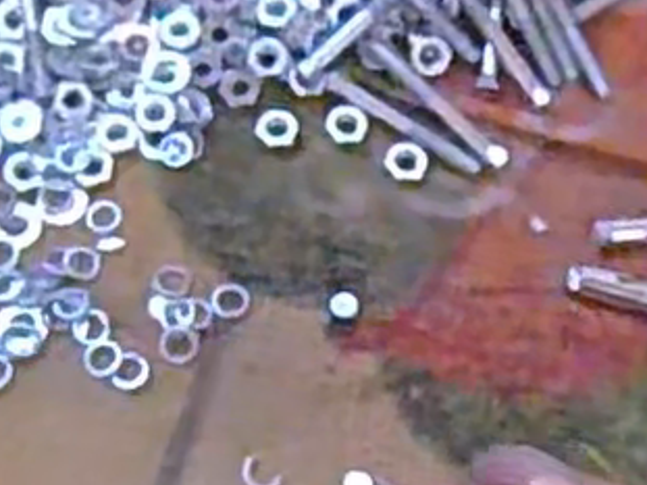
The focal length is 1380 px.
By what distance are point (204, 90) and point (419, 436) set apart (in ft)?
0.439

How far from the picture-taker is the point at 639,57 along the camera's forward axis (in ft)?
1.561

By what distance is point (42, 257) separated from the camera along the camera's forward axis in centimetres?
43.3

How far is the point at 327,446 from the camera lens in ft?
1.355

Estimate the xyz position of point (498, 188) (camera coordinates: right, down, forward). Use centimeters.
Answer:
(5.6, -1.8, 45.0)

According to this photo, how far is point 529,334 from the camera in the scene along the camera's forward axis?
0.430 metres

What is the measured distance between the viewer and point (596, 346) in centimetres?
43.1

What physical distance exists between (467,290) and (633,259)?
5.3 centimetres

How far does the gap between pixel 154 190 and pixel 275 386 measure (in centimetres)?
7.7

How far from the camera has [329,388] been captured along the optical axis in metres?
0.419

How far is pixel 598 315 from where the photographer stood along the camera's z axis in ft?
1.425

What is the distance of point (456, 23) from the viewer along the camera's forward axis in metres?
0.464

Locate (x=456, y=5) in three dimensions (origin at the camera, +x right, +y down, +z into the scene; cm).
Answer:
(4.5, -8.0, 46.5)

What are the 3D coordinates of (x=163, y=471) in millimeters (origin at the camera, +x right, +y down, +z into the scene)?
(-47, 66, 406)

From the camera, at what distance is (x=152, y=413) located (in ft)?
1.354

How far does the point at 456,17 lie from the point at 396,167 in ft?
0.185

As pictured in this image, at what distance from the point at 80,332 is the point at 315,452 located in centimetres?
7.9
